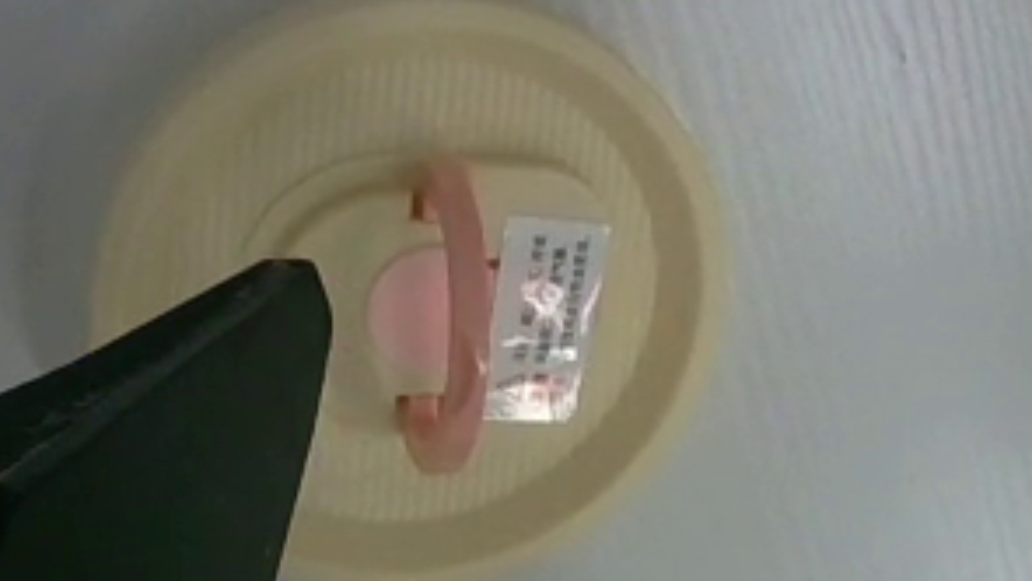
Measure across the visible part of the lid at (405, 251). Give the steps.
Physical size ≈ 11.3 cm
Opposite edges: (235, 42), (604, 495)
Size in the image = √((604 - 235)² + (495 - 42)²) = 584 px
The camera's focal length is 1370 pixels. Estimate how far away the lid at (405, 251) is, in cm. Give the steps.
Distance from the camera = focal length × physical size / size in the image = 1370 × 11.3 / 584 = 26.5 cm
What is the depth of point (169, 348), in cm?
11.3
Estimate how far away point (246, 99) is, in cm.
23.1
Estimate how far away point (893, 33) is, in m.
0.287
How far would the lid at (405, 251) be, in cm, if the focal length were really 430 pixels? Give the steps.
Distance from the camera = focal length × physical size / size in the image = 430 × 11.3 / 584 = 8.3 cm
